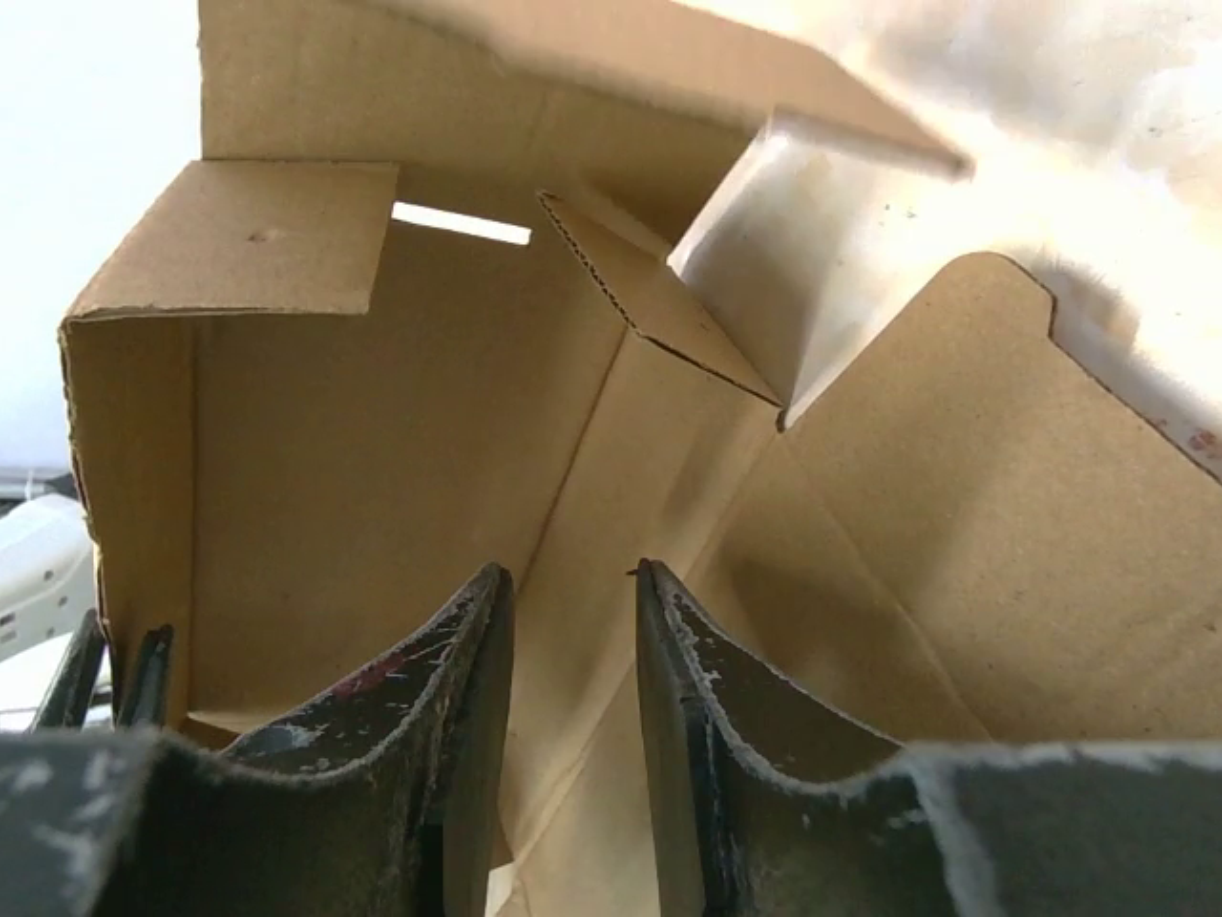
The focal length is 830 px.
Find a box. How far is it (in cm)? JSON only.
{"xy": [390, 402], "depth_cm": 18.1}
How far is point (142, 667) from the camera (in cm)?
16.2
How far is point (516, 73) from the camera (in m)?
0.13
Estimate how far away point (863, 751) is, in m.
0.07
